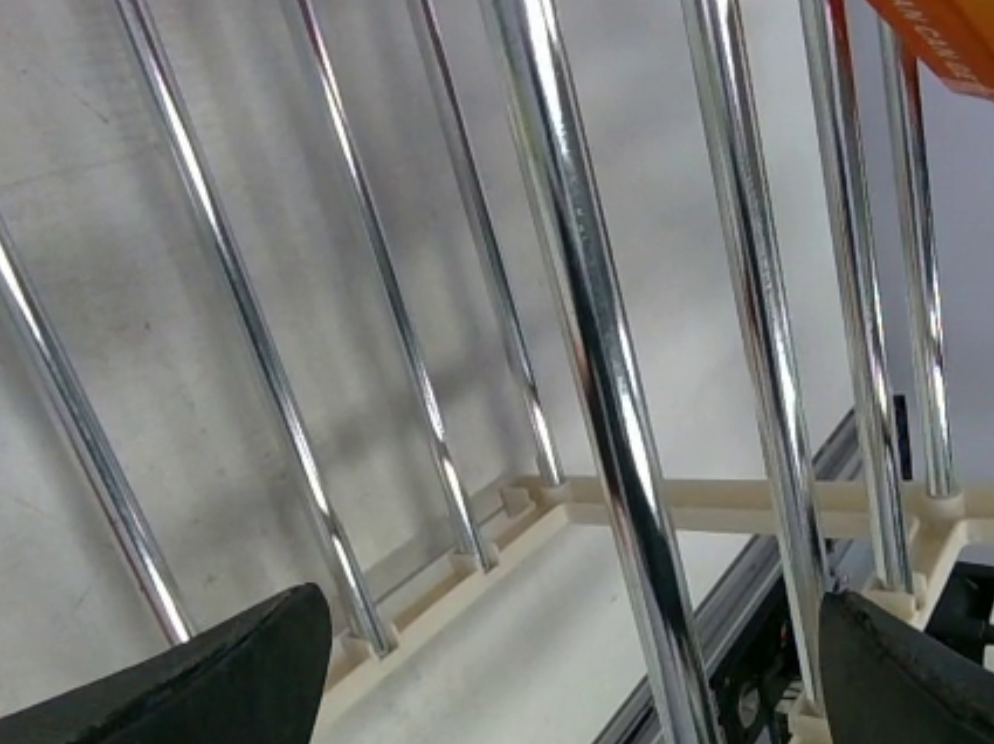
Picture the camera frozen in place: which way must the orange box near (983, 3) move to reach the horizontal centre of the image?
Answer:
Left
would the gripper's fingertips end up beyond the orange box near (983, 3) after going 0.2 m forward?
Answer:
Yes
